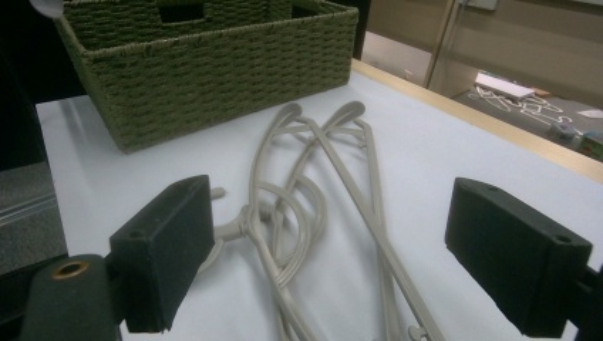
I want to know how far point column 470, row 317 is from the basket at pixel column 215, row 64.

363 mm

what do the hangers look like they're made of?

light-coloured plastic

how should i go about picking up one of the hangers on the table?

grip one by a bar that's clear of the others and lift slowly so they don't snag.

What's the distance from my viewpoint to point column 285, row 101?

475 mm

The basket at pixel column 215, row 64 further away than point column 225, row 296? Answer yes or no.

yes

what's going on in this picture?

a robot gripper's two dark fingers are open over a white table with some pale plastic hangers on it and a green woven basket behind them.

